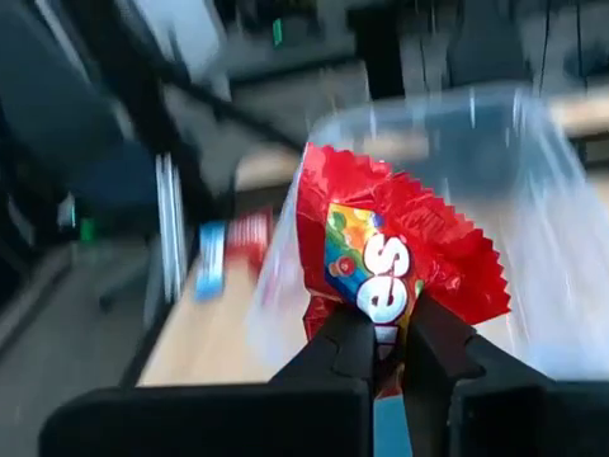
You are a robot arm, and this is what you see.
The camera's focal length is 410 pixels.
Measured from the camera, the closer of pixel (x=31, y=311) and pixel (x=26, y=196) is pixel (x=26, y=196).
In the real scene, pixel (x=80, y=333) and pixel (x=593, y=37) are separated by 3.2 meters, point to point.
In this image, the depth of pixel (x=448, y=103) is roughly 0.4 meters.
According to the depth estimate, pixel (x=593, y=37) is 2.4 meters from the camera.
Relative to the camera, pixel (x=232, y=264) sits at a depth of 0.5 meters.
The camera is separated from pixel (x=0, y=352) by 1.9 meters.
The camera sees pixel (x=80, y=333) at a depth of 1.8 meters.
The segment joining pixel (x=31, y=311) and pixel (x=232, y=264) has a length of 1.9 meters.
